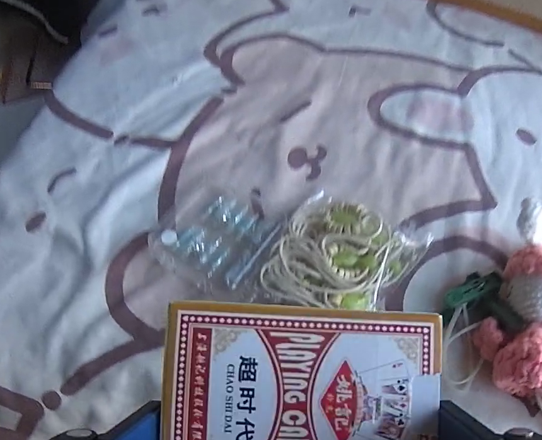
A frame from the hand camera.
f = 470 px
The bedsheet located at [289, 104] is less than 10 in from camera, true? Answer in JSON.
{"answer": false}
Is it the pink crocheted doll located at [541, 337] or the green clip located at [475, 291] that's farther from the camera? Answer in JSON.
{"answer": "green clip"}
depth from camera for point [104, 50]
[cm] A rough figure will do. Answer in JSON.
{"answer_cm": 44}
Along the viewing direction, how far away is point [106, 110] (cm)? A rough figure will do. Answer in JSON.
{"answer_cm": 39}
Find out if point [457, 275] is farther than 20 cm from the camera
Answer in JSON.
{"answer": true}
